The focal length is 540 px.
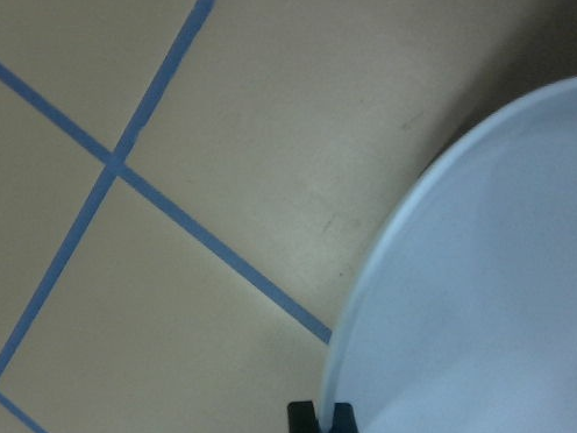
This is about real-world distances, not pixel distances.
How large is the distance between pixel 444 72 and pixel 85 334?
285 mm

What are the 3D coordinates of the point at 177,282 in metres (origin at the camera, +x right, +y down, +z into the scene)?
(-0.071, 0.042, 0.341)

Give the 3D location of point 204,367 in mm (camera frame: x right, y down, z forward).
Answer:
(-56, 100, 352)

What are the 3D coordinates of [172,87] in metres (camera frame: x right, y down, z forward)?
(-0.066, -0.073, 0.310)

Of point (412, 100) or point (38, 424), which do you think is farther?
point (38, 424)

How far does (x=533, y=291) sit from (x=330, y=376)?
94 millimetres

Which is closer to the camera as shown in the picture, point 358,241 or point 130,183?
point 358,241

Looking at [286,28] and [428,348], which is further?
[286,28]

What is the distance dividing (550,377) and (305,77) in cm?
18.4

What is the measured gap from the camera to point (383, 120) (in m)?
0.284

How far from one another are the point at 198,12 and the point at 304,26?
5.9 cm

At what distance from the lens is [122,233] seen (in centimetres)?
34.2

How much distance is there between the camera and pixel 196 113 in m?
0.310

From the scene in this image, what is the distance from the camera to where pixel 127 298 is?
0.354 metres

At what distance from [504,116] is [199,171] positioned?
186 mm

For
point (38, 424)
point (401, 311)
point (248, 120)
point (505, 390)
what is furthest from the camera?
point (38, 424)

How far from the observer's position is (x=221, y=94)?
30.3 cm

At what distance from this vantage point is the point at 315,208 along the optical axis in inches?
12.04

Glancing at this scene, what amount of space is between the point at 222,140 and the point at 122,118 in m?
0.064

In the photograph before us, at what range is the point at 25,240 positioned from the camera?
364mm

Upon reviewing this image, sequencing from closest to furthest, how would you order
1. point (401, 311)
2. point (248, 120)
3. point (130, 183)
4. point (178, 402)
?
point (401, 311)
point (248, 120)
point (130, 183)
point (178, 402)

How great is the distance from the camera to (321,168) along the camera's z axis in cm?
29.9

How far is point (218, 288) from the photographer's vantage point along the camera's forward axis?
0.334m
